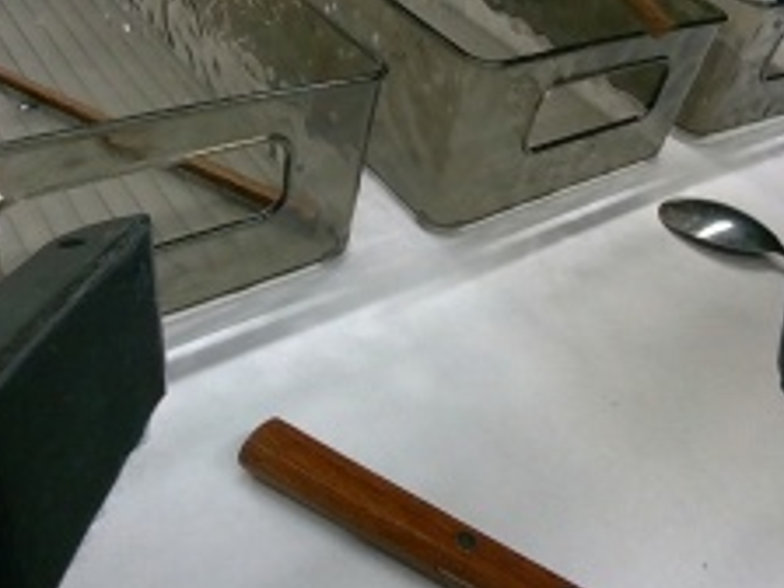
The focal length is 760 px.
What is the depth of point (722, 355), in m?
0.275
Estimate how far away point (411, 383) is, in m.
0.237
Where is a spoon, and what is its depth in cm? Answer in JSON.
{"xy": [705, 222], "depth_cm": 33.5}
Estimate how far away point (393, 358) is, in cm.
24.4
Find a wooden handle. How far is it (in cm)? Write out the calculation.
Pixel: (295, 467)
Edges: (404, 562), (435, 507)
Size in pixels = sqrt((435 - 404)^2 + (562 - 507)^2) = 63 px
True size ≈ 1.5 cm
Depth = focal length * true size / size in pixels = 760 * 1.5 / 63 = 18.1 cm
